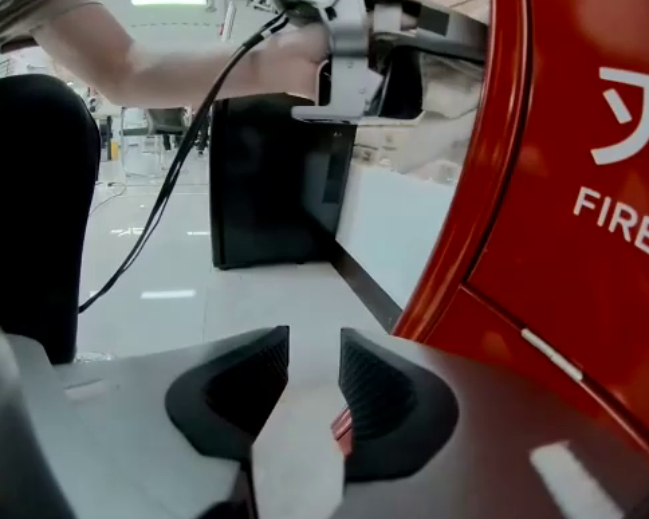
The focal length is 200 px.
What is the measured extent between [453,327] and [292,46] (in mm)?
237

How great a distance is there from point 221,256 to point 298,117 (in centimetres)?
49.2

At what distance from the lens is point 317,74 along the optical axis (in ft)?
0.414

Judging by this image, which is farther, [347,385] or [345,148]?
[345,148]

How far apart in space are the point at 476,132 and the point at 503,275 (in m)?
0.075

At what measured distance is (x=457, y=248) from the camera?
0.103 m

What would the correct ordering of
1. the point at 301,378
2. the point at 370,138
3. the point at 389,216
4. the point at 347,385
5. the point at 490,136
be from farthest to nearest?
the point at 370,138 > the point at 389,216 > the point at 301,378 > the point at 347,385 > the point at 490,136

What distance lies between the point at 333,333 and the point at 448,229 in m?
0.389

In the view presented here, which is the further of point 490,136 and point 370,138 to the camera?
point 370,138

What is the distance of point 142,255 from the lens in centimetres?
52.8

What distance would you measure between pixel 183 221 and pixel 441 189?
95.1 cm

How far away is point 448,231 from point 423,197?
1.077 feet

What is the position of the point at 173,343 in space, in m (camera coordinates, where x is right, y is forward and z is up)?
(-0.294, 0.336, -0.176)

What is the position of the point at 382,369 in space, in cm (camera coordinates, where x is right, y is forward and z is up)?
(2.4, 7.9, -4.6)

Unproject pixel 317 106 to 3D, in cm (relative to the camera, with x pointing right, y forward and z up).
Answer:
(-0.5, 13.3, 12.0)

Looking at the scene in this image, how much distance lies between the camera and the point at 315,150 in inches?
18.98

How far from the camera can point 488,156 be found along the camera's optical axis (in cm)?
7.8

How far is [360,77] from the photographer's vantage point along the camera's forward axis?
0.114 meters

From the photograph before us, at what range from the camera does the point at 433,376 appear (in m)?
0.065

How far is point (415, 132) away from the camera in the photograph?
39.4 centimetres

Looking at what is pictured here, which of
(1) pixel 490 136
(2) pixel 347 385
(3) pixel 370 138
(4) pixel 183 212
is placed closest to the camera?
(1) pixel 490 136

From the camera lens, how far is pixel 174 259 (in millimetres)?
553
